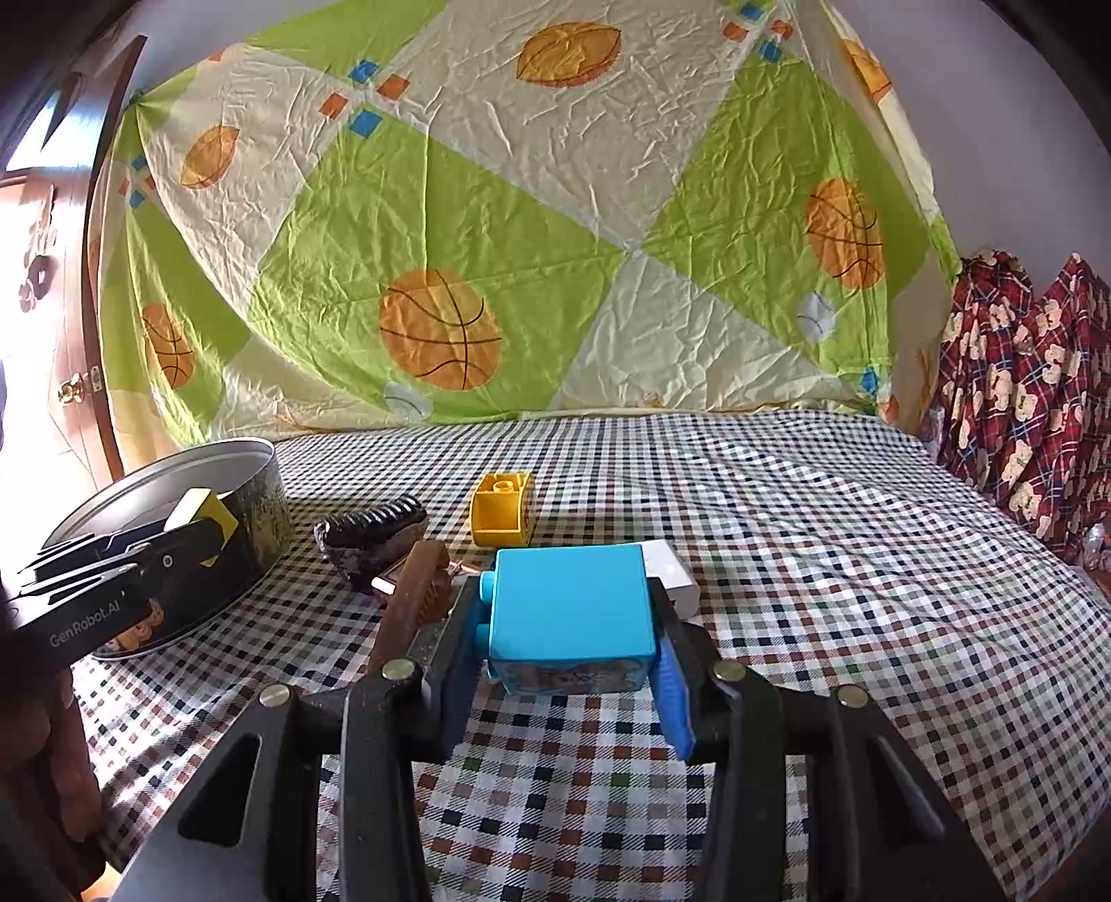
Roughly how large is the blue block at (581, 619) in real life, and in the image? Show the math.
Physical size ≈ 3.7 cm
Edge pixels: (490, 623), (651, 617)
Apparent size = √((651 - 490)² + (623 - 617)²) = 161 px
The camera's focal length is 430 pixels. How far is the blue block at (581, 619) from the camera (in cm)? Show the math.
Depth = focal length · physical size / apparent size = 430 · 3.7 / 161 = 9.9 cm
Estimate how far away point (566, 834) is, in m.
0.104
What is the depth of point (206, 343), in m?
0.480
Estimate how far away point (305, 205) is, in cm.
40.4
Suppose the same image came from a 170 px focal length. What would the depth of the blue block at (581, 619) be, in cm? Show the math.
Depth = focal length · physical size / apparent size = 170 · 3.7 / 161 = 3.9 cm
